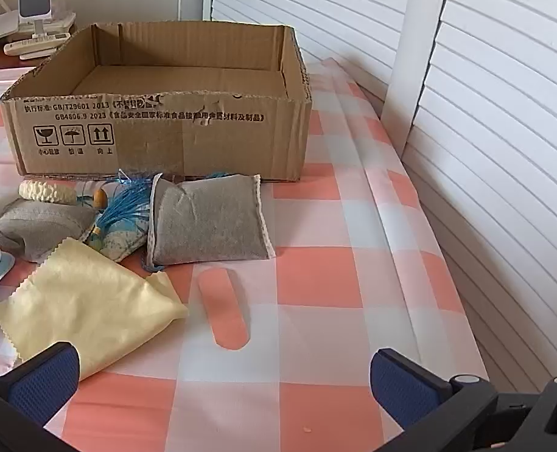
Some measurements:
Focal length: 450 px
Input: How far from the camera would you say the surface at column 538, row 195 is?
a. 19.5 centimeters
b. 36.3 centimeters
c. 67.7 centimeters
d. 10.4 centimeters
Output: b
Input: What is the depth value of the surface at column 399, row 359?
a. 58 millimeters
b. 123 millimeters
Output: b
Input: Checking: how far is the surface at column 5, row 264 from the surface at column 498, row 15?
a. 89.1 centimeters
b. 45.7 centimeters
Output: b
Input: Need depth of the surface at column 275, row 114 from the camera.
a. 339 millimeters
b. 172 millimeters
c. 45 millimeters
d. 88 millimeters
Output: a
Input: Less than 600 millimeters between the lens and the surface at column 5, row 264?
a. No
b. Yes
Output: b
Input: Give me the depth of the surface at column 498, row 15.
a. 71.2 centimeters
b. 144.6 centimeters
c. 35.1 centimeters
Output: c
